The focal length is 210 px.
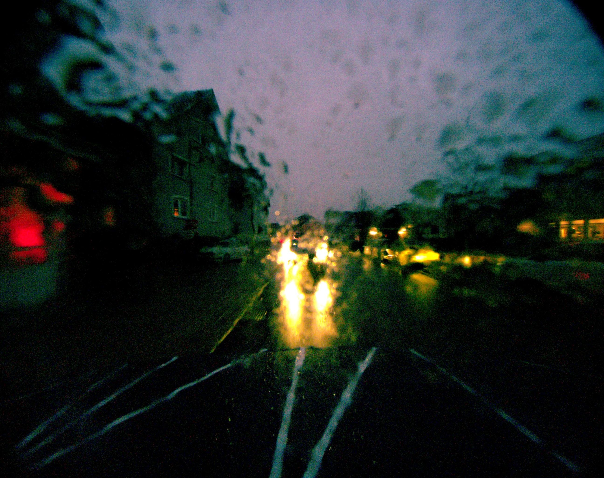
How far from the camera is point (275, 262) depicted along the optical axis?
15.5 meters

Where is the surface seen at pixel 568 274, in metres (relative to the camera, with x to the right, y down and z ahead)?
(5.85, 0.72, 4.68)

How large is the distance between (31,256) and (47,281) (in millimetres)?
630

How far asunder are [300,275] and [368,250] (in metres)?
9.42

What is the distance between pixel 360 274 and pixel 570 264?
619cm

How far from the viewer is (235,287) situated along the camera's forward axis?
24.1ft

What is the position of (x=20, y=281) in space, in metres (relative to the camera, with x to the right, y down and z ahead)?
(-5.90, 0.84, 4.43)

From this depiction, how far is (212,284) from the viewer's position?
766 centimetres

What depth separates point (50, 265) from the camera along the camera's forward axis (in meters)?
4.96

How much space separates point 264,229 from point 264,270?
57.7 ft

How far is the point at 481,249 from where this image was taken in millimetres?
13926

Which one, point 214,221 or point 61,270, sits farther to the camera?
point 214,221

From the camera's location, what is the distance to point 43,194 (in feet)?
15.8

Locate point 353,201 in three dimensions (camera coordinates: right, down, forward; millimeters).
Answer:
(5334, -4183, 22403)

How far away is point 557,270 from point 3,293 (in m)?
11.8

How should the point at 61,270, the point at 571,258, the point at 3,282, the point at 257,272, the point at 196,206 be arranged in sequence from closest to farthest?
1. the point at 3,282
2. the point at 571,258
3. the point at 61,270
4. the point at 257,272
5. the point at 196,206

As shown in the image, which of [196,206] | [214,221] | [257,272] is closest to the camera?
[257,272]

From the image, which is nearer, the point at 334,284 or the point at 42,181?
the point at 42,181

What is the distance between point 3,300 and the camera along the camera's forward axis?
164 inches

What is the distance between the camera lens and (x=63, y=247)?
205 inches

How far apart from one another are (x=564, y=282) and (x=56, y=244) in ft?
38.6

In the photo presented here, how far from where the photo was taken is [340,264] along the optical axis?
13470 mm
